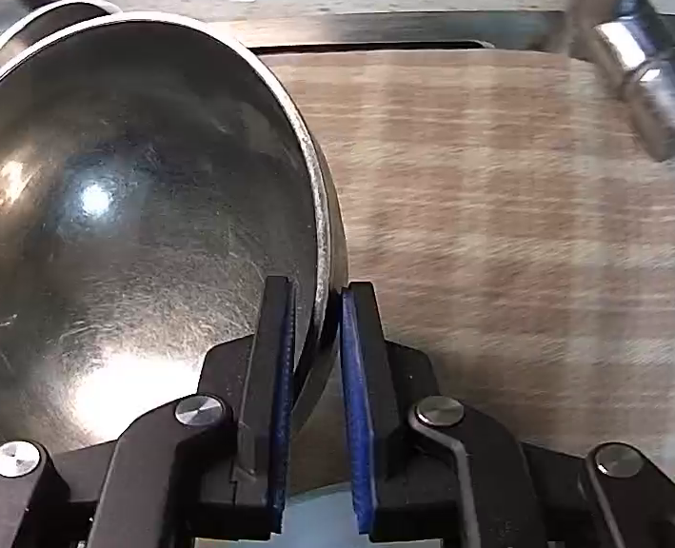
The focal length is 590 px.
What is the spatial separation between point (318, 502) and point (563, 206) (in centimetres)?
14.9

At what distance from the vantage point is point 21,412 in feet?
0.53

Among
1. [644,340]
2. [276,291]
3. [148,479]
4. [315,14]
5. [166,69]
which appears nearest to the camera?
[148,479]

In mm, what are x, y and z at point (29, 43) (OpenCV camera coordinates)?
(-158, -112, 255)

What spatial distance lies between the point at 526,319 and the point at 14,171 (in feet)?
0.64

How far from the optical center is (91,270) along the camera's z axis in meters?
0.17

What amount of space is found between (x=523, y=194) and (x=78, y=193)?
0.17 m

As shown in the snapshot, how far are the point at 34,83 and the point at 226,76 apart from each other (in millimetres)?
68

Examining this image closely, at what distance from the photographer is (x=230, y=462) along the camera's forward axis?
3.09 inches

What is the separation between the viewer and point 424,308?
23.6cm

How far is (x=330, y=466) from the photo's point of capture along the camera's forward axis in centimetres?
23.0

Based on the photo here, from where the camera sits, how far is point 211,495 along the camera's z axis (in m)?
0.07

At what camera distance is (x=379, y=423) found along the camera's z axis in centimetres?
8.2

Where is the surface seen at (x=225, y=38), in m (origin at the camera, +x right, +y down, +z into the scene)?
(-0.028, -0.058, 0.136)

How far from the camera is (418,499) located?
7.4 centimetres

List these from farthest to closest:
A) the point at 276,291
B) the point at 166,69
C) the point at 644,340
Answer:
the point at 644,340 → the point at 166,69 → the point at 276,291

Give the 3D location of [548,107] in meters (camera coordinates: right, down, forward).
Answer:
(0.093, -0.069, 0.239)

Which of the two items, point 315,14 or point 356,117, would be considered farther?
point 315,14

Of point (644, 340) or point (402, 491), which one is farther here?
point (644, 340)

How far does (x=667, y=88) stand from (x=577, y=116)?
5.0cm

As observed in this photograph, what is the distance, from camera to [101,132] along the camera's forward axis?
16.9 cm

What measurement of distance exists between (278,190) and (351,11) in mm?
199

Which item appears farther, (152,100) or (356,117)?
(356,117)
